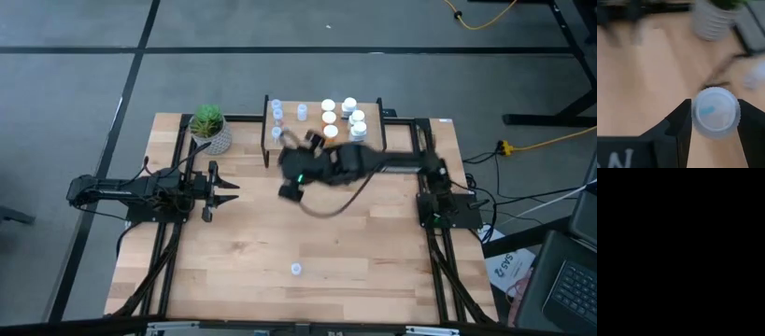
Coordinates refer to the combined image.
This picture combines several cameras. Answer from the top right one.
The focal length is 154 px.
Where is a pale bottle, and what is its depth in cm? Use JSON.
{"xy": [715, 112], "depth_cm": 9.6}
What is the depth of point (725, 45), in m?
0.522
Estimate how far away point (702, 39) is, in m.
0.503
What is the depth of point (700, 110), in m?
0.098
